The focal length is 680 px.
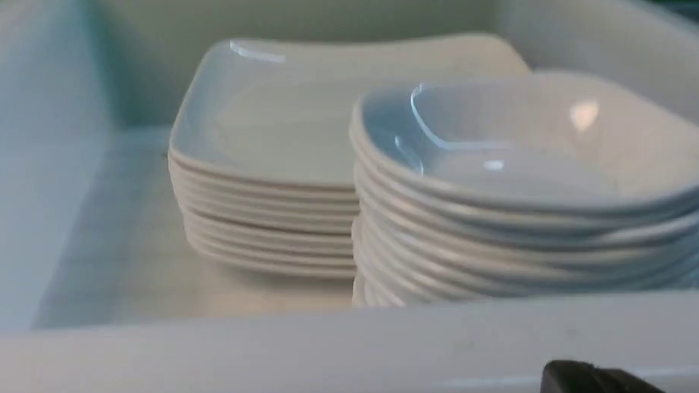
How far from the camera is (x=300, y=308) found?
1.232 ft

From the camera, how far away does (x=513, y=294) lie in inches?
8.70

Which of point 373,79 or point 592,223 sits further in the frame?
point 373,79

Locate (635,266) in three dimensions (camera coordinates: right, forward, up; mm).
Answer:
(90, 217, -22)

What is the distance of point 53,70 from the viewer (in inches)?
18.02

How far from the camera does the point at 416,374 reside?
140 millimetres

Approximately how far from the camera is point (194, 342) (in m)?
0.145

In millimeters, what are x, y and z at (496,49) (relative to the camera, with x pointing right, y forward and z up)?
(112, 534, 112)

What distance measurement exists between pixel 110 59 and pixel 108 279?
24.3 centimetres

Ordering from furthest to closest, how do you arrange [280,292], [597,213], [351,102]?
1. [351,102]
2. [280,292]
3. [597,213]

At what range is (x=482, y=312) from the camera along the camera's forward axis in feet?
0.510

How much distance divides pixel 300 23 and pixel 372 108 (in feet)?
1.123

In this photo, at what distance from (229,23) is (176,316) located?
0.965ft

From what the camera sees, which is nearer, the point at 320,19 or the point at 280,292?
the point at 280,292

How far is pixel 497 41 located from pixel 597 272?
1.173 ft

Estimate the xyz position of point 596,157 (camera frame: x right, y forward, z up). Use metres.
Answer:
(0.101, 0.284, 0.016)

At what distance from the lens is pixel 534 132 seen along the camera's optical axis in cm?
29.7

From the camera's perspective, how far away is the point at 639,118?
0.282 metres

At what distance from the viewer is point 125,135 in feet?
1.919

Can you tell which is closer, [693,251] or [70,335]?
[70,335]

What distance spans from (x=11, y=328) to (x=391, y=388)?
0.273 metres

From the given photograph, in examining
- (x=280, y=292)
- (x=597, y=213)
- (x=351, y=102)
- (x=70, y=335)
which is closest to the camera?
(x=70, y=335)

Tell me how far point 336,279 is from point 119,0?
32.0cm
